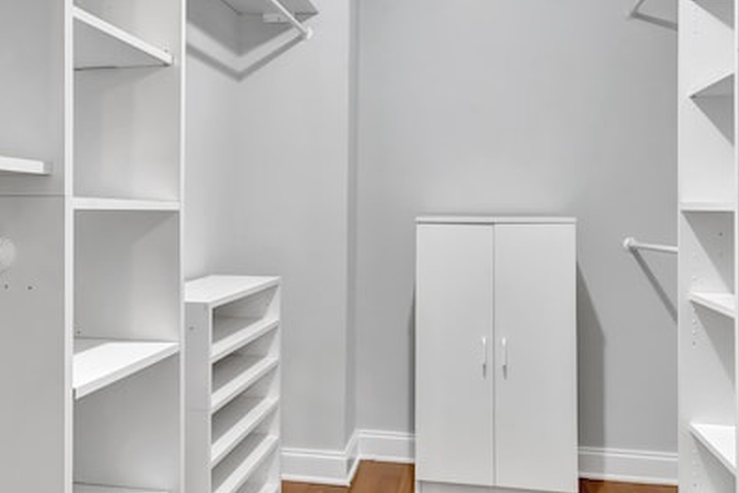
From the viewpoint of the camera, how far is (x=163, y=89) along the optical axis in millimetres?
1506

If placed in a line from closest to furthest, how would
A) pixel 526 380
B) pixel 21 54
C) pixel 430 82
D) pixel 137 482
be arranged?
pixel 21 54 → pixel 137 482 → pixel 526 380 → pixel 430 82

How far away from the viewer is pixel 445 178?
2851 millimetres

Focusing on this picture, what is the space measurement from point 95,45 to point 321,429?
2.00m

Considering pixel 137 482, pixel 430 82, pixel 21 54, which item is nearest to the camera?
pixel 21 54

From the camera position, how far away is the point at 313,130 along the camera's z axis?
8.93 ft

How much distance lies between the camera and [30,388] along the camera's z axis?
3.46 ft

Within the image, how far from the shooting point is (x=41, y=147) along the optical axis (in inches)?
40.7

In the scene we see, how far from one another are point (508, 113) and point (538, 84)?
201 millimetres

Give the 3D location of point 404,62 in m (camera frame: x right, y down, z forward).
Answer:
(0.18, -0.95, 2.87)

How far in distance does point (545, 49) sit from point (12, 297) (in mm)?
2493

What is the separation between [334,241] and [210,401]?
42.4 inches

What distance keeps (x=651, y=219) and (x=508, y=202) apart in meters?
0.67

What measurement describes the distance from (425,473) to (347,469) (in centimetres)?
43

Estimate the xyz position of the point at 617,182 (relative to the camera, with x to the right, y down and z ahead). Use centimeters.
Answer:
(119, -31, 270)

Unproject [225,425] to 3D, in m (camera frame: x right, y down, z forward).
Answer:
(-0.52, 0.64, 2.13)

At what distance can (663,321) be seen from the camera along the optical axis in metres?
2.70

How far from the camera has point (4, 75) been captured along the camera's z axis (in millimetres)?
1038

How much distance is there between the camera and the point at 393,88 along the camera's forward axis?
2889 mm

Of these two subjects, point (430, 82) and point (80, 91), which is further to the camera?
point (430, 82)

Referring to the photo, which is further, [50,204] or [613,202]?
[613,202]

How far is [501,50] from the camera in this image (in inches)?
109

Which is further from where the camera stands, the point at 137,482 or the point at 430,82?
the point at 430,82
